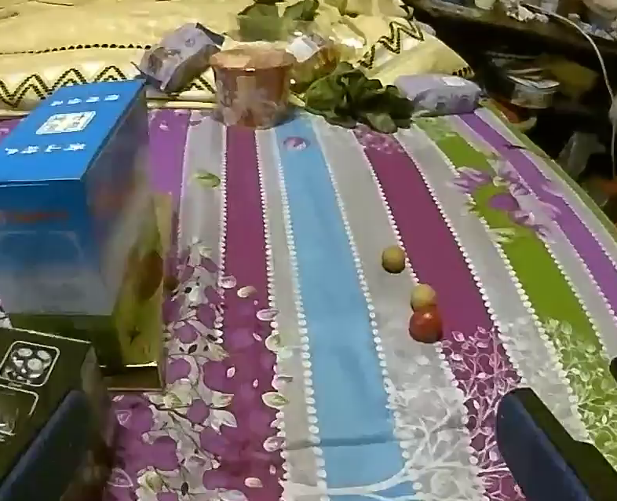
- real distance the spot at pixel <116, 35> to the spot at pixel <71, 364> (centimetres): 85.8
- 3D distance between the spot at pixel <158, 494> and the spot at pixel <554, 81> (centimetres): 151.5
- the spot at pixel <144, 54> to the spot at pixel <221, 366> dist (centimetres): 63.9
